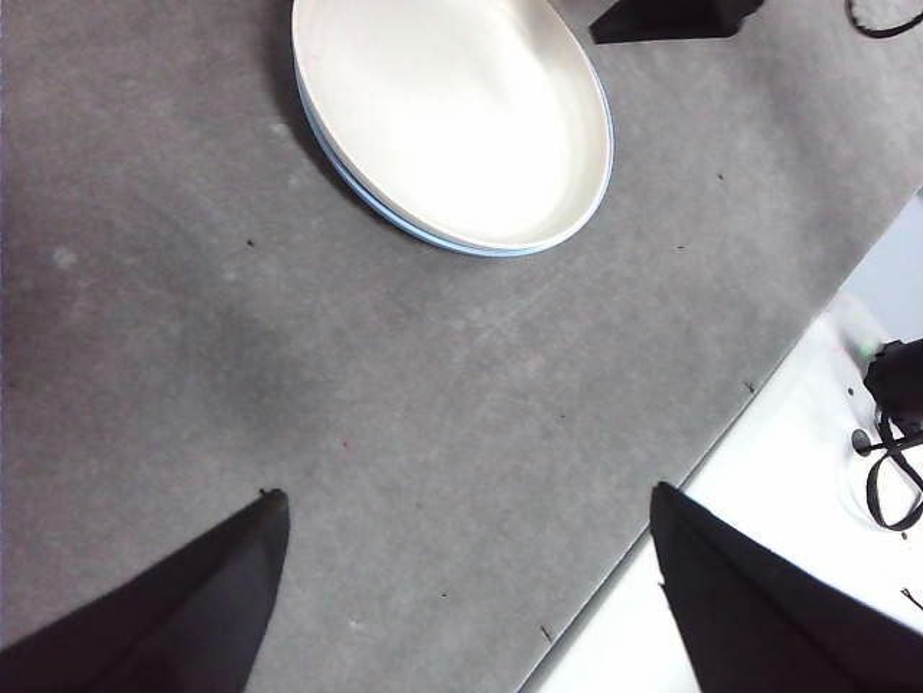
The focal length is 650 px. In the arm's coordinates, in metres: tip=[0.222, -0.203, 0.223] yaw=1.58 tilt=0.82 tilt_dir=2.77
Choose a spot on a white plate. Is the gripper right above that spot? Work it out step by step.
White plate: at (455, 109)
Spot straight below the gripper: (312, 570)
Gap right in the image ≈ 0.060 m
Gap up in the image ≈ 0.266 m
Image right, in the arm's axes = (cos(yaw), sin(yaw)) = (cos(1.58), sin(1.58)) = (-0.009, 1.000)
Image up, in the arm's axes = (-sin(yaw), cos(yaw)) = (-1.000, -0.009)
Move = gap right × image right + gap up × image up = 0.060 × (-0.009, 1.000) + 0.266 × (-1.000, -0.009) = (-0.267, 0.058) m
Target = tip + move = (0.222, -0.203) + (-0.267, 0.058) = (-0.045, -0.145) m
Distance to move = √((-0.267)² + 0.058²) = 0.273 m
Lined up (within 0.02 m)? 0.273 ≥ 0.02, so no
